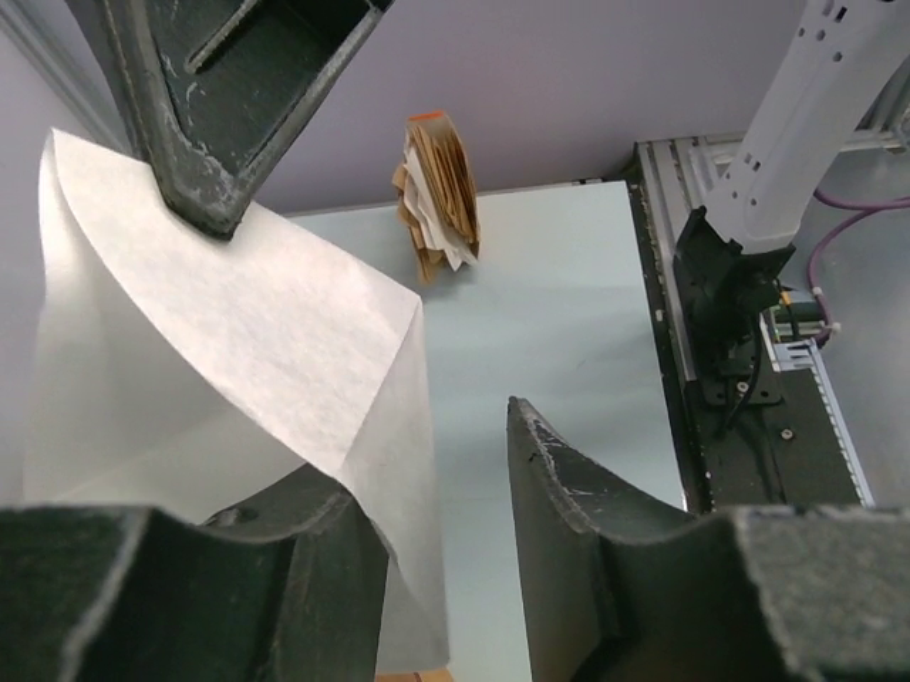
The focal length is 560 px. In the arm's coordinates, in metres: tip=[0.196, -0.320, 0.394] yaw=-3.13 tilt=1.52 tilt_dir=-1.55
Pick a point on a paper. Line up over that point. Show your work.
Paper: pixel (206, 365)
Spot straight below the gripper: (550, 638)
Offset right in the image ≈ -0.033 m
Offset up in the image ≈ -0.019 m (as if seen from straight overhead; perspective puts the point's pixel above the landing spot)
Image right, in the arm's axes = (cos(yaw), sin(yaw)) = (cos(-3.13), sin(-3.13)) = (-1.000, -0.012)
Image up, in the arm's axes = (-sin(yaw), cos(yaw)) = (0.012, -1.000)
Move = offset right × image right + offset up × image up = -0.033 × (-1.000, -0.012) + (-0.019) × (0.012, -1.000) = (0.033, 0.019) m
New position = tip + move = (0.196, -0.320) + (0.033, 0.019) = (0.229, -0.301) m
Length of the move = √(0.033² + 0.019²) = 0.038 m
Lined up before moving (within 0.02 m)? 0.038 ≥ 0.02, so no
